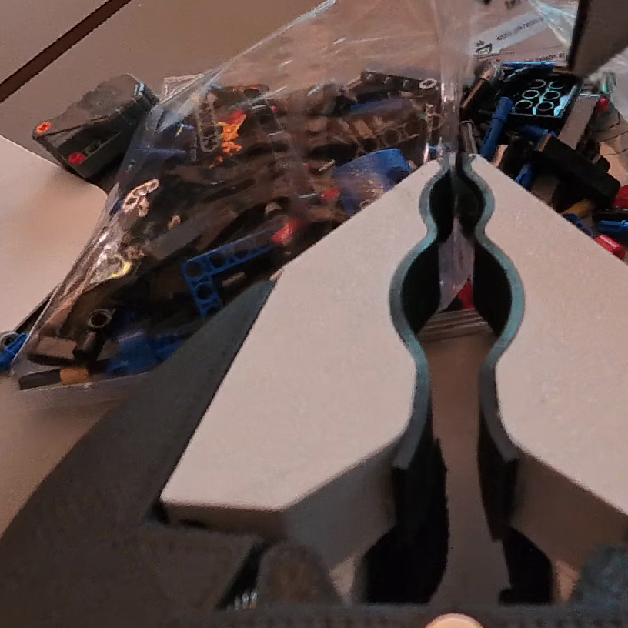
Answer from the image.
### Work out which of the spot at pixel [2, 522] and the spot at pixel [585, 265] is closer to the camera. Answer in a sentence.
Looking at the spot at pixel [2, 522] and the spot at pixel [585, 265], what sits nearer the lens is the spot at pixel [585, 265].

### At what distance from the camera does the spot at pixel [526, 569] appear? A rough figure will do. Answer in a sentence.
The spot at pixel [526, 569] lies at roughly 15 centimeters from the camera.

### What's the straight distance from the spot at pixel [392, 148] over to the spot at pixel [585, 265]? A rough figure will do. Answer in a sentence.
In the real scene, the spot at pixel [392, 148] and the spot at pixel [585, 265] are separated by 13 centimeters, point to point.

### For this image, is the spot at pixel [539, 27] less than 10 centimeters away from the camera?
no

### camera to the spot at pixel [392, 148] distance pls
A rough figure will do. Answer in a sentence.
The spot at pixel [392, 148] lies at roughly 21 centimeters from the camera.

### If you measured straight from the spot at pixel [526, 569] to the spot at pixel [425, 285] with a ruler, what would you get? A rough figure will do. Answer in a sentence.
A string stretched from the spot at pixel [526, 569] to the spot at pixel [425, 285] would measure 9 centimeters.

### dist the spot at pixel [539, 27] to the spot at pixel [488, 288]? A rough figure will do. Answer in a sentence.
The estimated distance from the spot at pixel [488, 288] to the spot at pixel [539, 27] is 19 centimeters.

